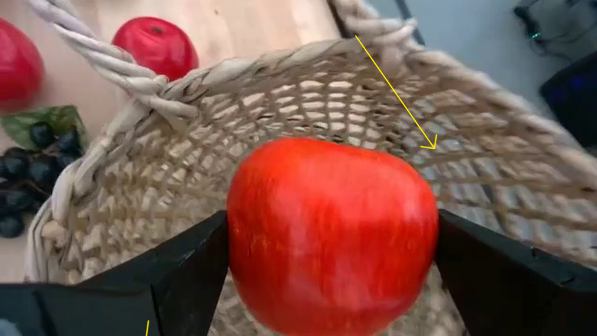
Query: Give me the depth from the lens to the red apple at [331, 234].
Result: ~8.1 cm
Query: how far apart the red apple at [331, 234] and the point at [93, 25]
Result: ~39.0 cm
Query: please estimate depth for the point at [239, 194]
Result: ~9.3 cm
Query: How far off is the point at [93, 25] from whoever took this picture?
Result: ~33.2 cm
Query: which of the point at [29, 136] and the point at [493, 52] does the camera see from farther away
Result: The point at [493, 52]
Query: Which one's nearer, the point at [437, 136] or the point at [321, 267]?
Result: The point at [321, 267]
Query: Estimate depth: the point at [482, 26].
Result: ~187.8 cm
